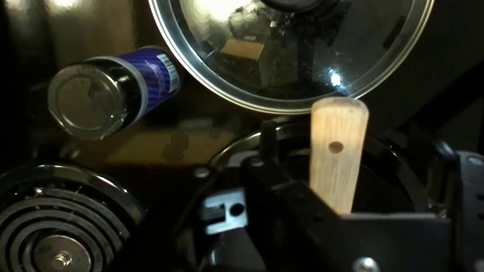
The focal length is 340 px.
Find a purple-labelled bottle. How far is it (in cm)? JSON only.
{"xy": [108, 89], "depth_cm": 18.9}
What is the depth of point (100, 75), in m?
0.19
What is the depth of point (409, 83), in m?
0.29
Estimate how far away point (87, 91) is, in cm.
18.8
